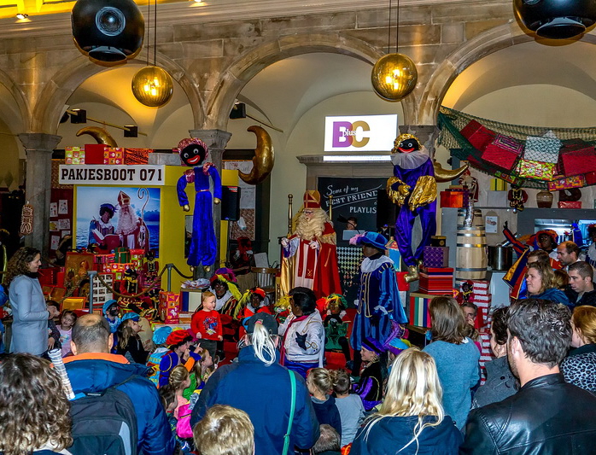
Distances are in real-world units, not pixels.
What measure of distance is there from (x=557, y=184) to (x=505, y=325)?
688 centimetres

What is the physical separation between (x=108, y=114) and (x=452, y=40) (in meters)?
9.24

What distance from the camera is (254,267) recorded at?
1191 cm

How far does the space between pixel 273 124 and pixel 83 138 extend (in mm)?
5271

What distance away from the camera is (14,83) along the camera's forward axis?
10.2 metres

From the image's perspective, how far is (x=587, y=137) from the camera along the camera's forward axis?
9391mm

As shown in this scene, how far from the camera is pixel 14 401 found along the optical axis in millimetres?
1824

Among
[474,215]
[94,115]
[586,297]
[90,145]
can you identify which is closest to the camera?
[586,297]

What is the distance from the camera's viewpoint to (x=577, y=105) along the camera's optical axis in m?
11.5

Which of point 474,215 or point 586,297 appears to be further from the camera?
point 474,215

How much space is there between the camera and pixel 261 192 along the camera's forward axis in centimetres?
1380

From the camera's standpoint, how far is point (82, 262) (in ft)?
32.0

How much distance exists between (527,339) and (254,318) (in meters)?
1.44

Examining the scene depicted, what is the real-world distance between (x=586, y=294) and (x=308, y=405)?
2421 mm

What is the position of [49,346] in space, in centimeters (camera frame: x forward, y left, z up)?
(609, 232, -111)

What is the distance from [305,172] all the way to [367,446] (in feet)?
38.0

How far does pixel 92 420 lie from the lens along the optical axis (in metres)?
2.21

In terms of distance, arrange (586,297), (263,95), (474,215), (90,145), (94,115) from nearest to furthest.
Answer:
(586,297), (474,215), (90,145), (263,95), (94,115)

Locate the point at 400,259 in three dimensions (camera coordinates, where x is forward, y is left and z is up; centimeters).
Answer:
(844, -132, -42)

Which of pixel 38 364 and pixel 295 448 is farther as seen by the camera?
pixel 295 448

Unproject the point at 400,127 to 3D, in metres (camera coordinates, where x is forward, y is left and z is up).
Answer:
(8.27, -1.31, 1.27)

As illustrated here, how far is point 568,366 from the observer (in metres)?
2.83
